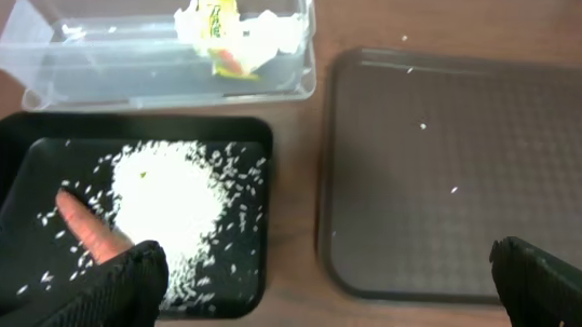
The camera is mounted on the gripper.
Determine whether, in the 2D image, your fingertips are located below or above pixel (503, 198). below
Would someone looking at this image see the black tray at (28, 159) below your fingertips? no
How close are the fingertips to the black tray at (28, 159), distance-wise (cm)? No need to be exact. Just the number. 41
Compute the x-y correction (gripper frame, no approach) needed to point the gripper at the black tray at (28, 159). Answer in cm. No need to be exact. 31 left, then 11 down
